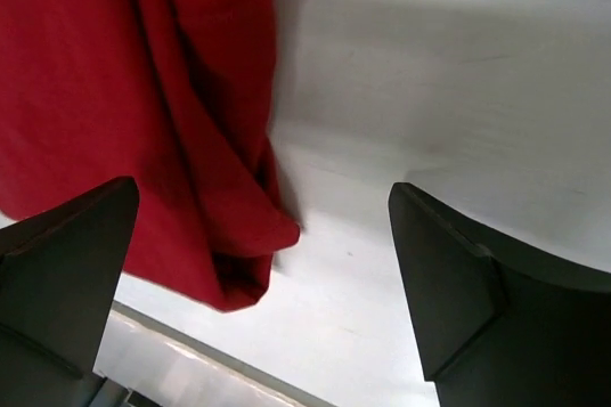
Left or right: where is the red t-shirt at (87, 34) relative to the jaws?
left
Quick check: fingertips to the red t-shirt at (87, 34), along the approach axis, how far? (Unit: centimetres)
3.4
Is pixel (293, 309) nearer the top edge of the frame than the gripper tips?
no
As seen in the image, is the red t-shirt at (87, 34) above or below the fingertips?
above
